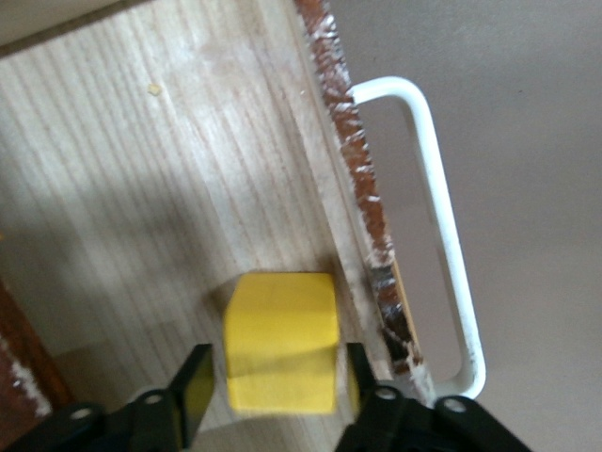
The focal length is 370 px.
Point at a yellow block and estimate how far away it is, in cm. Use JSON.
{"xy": [282, 340], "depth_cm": 14.8}
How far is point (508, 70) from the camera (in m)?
0.27
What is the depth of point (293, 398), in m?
0.15
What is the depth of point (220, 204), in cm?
18.5
